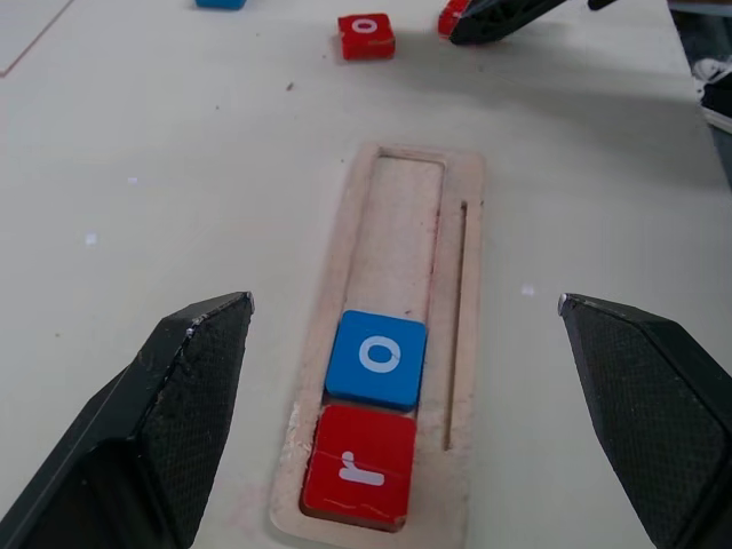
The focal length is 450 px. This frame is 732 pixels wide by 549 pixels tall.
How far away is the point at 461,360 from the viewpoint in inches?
6.30

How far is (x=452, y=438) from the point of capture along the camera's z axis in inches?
5.75

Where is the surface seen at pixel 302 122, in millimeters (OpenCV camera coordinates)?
(-32, -78, 228)

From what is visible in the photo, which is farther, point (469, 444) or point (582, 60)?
point (582, 60)

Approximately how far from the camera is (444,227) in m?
0.19

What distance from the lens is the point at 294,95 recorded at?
23.9 centimetres

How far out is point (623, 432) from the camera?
0.08 meters

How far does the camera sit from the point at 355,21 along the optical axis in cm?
26.0

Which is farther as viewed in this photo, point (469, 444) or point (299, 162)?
point (299, 162)

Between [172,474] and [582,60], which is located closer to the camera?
[172,474]

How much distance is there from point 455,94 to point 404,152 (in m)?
0.06

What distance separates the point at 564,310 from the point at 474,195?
108 mm

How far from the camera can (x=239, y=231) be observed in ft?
0.64

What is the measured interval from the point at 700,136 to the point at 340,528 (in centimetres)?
25.7

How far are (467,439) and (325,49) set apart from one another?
0.23 m

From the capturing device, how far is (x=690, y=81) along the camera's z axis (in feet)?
0.85

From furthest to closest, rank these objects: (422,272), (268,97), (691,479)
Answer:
(268,97), (422,272), (691,479)

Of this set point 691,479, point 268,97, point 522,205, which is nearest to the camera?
point 691,479

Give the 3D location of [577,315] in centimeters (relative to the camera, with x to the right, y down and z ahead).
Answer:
(4.5, 0.8, 9.6)

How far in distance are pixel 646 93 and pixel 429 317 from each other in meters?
0.20

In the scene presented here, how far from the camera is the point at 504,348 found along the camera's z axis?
0.17 metres

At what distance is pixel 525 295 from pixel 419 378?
59 millimetres

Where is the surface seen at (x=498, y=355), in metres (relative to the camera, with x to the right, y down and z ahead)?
(0.049, 0.029, 0.166)
